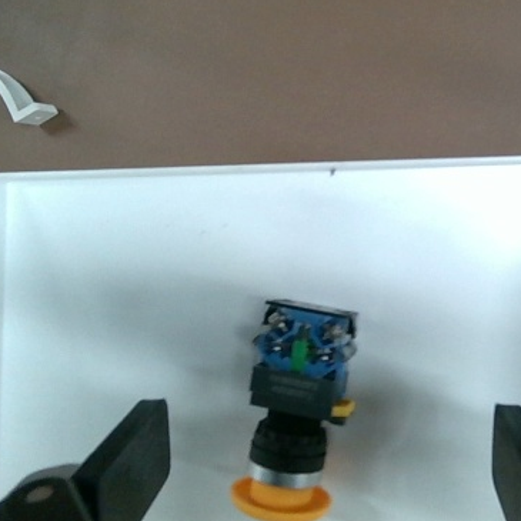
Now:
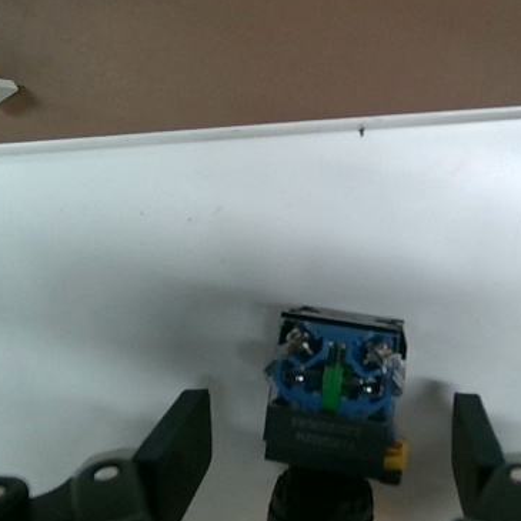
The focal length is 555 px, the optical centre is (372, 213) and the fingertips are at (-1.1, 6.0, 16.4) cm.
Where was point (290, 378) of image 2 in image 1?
[270, 348]
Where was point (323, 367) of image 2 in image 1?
[293, 340]
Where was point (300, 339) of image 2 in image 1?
[278, 320]
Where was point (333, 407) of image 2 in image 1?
[299, 368]
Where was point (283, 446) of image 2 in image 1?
[262, 395]
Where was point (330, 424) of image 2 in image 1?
[296, 381]
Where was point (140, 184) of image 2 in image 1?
[168, 205]
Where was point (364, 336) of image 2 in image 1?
[324, 319]
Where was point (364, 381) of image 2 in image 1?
[323, 352]
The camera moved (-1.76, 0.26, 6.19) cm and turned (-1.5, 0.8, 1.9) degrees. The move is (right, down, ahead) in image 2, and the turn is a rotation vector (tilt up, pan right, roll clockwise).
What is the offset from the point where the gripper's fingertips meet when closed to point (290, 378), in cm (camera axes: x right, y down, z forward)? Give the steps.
Match in image 1: (270, 348)
Lens distortion: small
Corrected for the turn = (270, 348) rotated by (1.5, -0.8, -1.9) degrees = (267, 336)
Shift in y = 336 − 378 = -42 px
Pixels from centre = 336 − 213 = 123 px
Depth = (focal length × move down − pixels from centre × move ahead) / shift = (555 × 0.26 − 123 × 6.19) / (-42) = (144.3 − 761.37) / (-42) = -617.07 / (-42) = 14.7 cm
Right of the camera = (x − centre x) × depth / focal length = (290 − 372) × 14.7 / 555 = -2.2 cm
Down from the camera = (y − centre y) × depth / focal length = (378 − 213) × 14.7 / 555 = 4.4 cm
Offset = (right, down, depth) − fingertips = (-2.2, 4.4, 14.7) − (-1.1, 6.0, 16.4) = (-1.1, -1.6, -1.7) cm
If I closed now, would that point be between the fingertips? maybe
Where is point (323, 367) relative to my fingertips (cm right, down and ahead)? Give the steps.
Match in image 1: (293, 340)
Lens distortion: small
Corrected for the turn = (293, 340) rotated by (1.5, -0.8, -1.9) degrees = (290, 328)
Shift in y = 328 − 367 = -39 px
Pixels from centre = 328 − 213 = 115 px
Depth = (focal length × move down − pixels from centre × move ahead) / shift = (555 × 0.26 − 115 × 6.19) / (-39) = (144.3 − 711.85) / (-39) = -567.55 / (-39) = 14.6 cm
Right of the camera = (x − centre x) × depth / focal length = (323 − 372) × 14.6 / 555 = -1.3 cm
Down from the camera = (y − centre y) × depth / focal length = (367 − 213) × 14.6 / 555 = 4.1 cm
Offset = (right, down, depth) − fingertips = (-1.3, 4.1, 14.6) − (-1.1, 6.0, 16.4) = (-0.2, -1.9, -1.8) cm
If I closed now, would that point be between the fingertips? no
